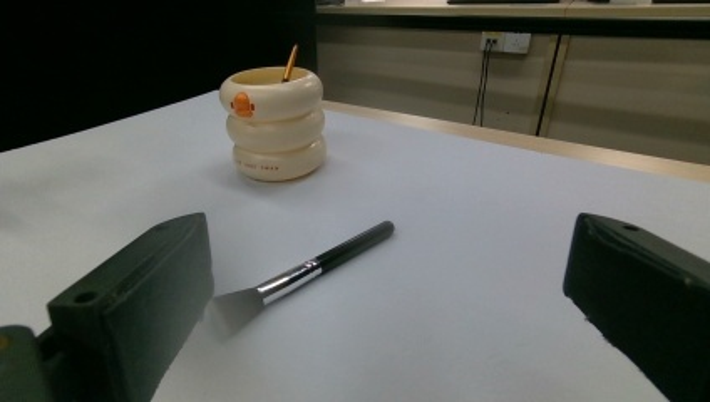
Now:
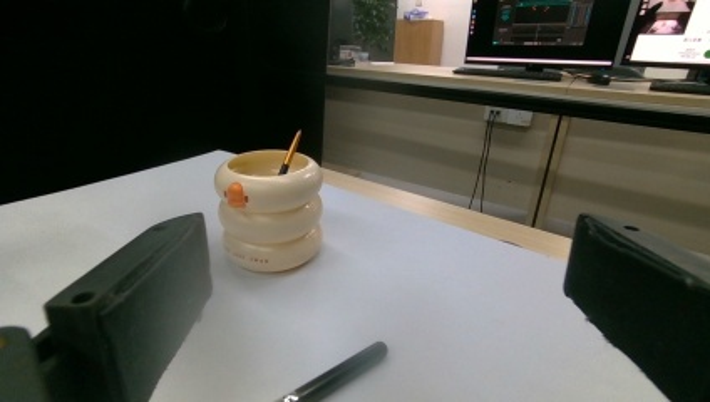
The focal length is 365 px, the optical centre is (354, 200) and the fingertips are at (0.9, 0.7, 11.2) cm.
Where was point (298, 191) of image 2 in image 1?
[301, 99]
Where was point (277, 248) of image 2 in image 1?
[285, 156]
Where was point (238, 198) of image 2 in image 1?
[245, 107]
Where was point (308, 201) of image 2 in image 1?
[311, 111]
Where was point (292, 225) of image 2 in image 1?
[297, 132]
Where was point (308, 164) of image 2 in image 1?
[308, 75]
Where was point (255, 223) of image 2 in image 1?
[262, 132]
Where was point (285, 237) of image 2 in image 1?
[292, 144]
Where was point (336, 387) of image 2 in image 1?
[347, 258]
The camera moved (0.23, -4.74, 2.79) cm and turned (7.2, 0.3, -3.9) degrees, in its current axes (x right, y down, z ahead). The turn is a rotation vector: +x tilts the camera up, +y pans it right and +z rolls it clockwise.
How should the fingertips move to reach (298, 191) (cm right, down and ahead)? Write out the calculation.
Match in image 1: (301, 99)
Lens distortion: small
Corrected for the turn = (301, 99) rotated by (-7.2, -0.3, 3.9) degrees = (306, 144)
Parallax in y = 144 - 191 = -47 px
Pixels from centre = 144 - 200 = -56 px
Depth = (focal length * move down - pixels from centre * move ahead) / parallax = (365 * (-4.74) - (-56) * 2.79) / (-47) = (-1730.1 - (-156.24)) / (-47) = -1573.86 / (-47) = 33.5 cm
Right of the camera = (x - centre x) * depth / focal length = (298 - 354) * 33.5 / 365 = -5.1 cm
Down from the camera = (y - centre y) * depth / focal length = (191 - 200) * 33.5 / 365 = -0.8 cm
From the fingertips = (right, down, depth) - fingertips = (-5.1, -0.8, 33.5) - (0.9, 0.7, 11.2) = (-6.0, -1.5, 22.3) cm
Between the fingers? no
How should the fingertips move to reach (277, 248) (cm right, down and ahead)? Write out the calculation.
Match in image 1: (285, 156)
Lens distortion: small
Corrected for the turn = (285, 156) rotated by (-7.2, -0.3, 3.9) degrees = (285, 197)
Parallax in y = 197 - 248 = -51 px
Pixels from centre = 197 - 200 = -3 px
Depth = (focal length * move down - pixels from centre * move ahead) / parallax = (365 * (-4.74) - (-3) * 2.79) / (-51) = (-1730.1 - (-8.37)) / (-51) = -1721.73 / (-51) = 33.8 cm
Right of the camera = (x - centre x) * depth / focal length = (277 - 354) * 33.8 / 365 = -7.1 cm
Down from the camera = (y - centre y) * depth / focal length = (248 - 200) * 33.8 / 365 = 4.4 cm
From the fingertips = (right, down, depth) - fingertips = (-7.1, 4.4, 33.8) - (0.9, 0.7, 11.2) = (-8.0, 3.7, 22.6) cm
Between the fingers? no
